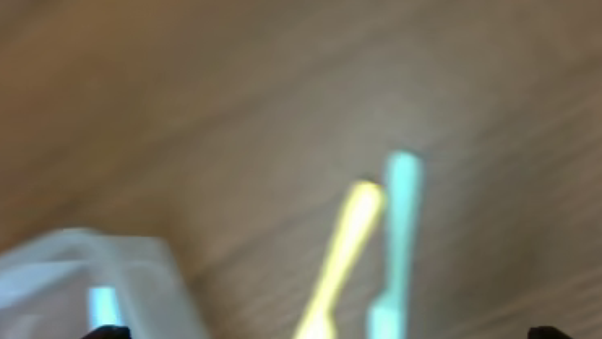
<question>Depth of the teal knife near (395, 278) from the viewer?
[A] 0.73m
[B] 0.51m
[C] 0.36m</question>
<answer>C</answer>
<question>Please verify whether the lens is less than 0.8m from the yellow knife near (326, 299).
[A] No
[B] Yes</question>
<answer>B</answer>
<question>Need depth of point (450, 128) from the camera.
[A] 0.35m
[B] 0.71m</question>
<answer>A</answer>
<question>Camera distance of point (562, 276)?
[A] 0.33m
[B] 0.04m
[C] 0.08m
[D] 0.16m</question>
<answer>A</answer>
